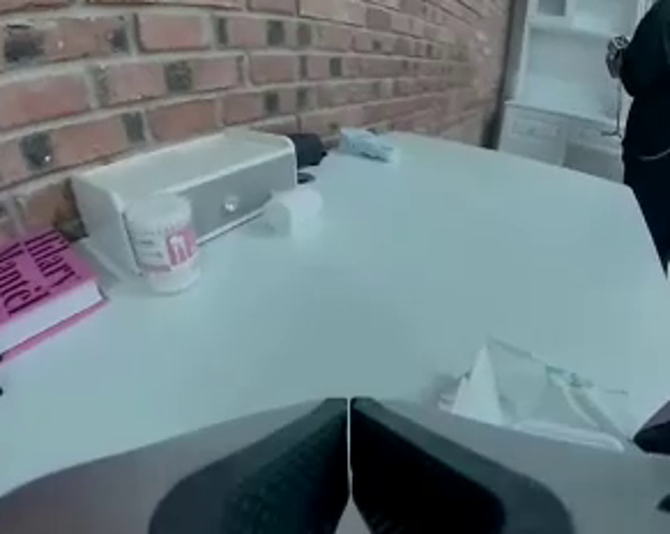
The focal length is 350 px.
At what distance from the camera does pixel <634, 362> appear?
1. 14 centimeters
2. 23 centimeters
2
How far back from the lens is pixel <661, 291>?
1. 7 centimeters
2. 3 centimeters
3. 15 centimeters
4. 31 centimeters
4
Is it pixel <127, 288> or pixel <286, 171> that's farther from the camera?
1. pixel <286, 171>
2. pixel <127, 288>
1
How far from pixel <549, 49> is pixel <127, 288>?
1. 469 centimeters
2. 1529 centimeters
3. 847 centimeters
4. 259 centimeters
4
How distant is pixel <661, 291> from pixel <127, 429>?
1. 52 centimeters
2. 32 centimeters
1
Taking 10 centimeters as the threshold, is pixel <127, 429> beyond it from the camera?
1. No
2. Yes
2
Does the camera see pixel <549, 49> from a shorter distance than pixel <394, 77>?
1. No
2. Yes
1
